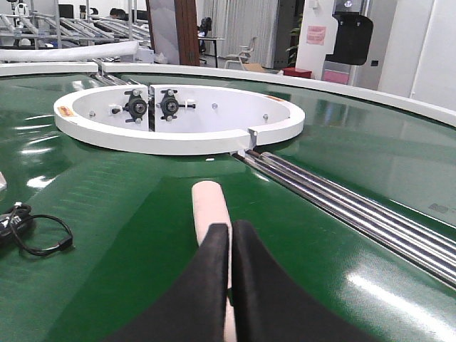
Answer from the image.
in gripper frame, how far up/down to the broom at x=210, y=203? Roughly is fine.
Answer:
12 centimetres down
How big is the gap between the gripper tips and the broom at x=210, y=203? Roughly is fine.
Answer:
~28 centimetres
